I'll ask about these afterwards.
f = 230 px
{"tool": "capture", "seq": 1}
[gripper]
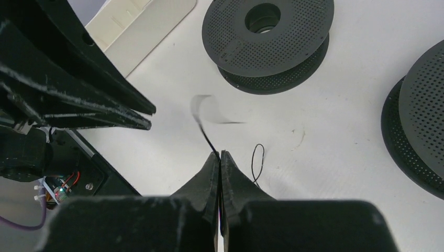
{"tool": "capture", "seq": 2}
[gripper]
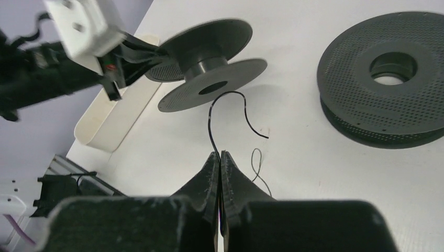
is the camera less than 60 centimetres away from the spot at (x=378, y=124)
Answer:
yes
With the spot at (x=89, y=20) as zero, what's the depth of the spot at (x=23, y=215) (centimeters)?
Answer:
From the camera, the spot at (x=23, y=215) is more distant than the spot at (x=89, y=20) by 25.7 centimetres.
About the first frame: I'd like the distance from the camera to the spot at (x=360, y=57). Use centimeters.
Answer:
The picture puts the spot at (x=360, y=57) at a depth of 34.2 centimetres.
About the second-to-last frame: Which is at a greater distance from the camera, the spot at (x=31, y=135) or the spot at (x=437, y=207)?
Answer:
Comparing the spot at (x=31, y=135) with the spot at (x=437, y=207), the object at greater depth is the spot at (x=31, y=135).
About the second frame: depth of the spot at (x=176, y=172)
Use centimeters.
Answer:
The distance between the camera and the spot at (x=176, y=172) comes out to 49.6 centimetres.
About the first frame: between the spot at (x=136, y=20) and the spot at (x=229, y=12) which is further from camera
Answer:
Of the spot at (x=136, y=20) and the spot at (x=229, y=12), the one sitting further away is the spot at (x=136, y=20).
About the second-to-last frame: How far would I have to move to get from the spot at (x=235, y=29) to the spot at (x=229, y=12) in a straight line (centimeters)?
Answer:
The actual distance between the spot at (x=235, y=29) and the spot at (x=229, y=12) is close to 3.6 centimetres.
